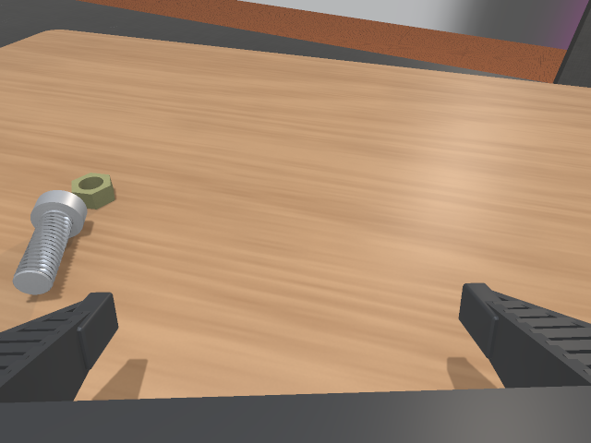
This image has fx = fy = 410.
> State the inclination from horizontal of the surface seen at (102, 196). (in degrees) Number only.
89
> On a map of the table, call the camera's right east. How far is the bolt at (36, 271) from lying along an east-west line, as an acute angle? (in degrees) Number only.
79
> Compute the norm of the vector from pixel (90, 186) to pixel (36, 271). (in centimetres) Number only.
6.6
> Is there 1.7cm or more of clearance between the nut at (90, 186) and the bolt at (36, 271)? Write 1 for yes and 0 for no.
0
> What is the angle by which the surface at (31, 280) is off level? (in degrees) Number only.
90
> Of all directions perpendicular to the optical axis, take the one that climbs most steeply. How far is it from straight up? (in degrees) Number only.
39
